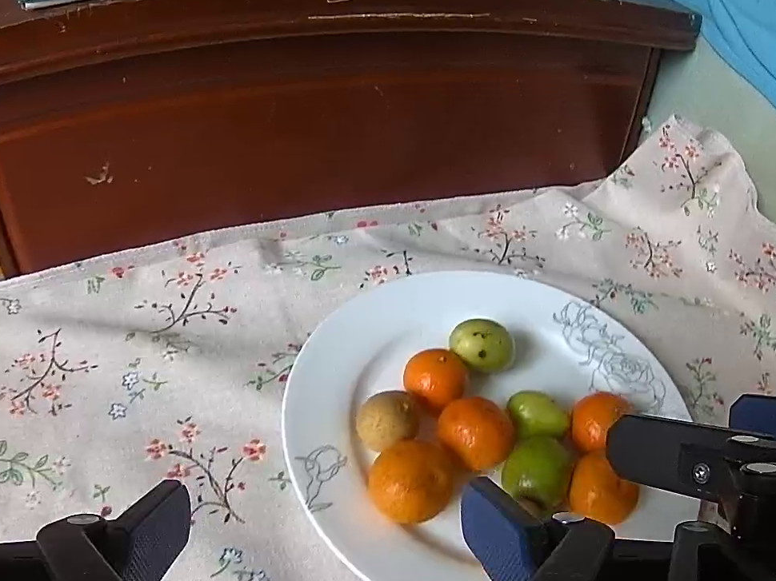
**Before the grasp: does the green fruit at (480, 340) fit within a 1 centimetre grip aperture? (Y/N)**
N

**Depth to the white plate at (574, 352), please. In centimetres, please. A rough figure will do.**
30 centimetres

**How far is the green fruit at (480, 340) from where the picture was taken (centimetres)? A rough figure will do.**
29 centimetres

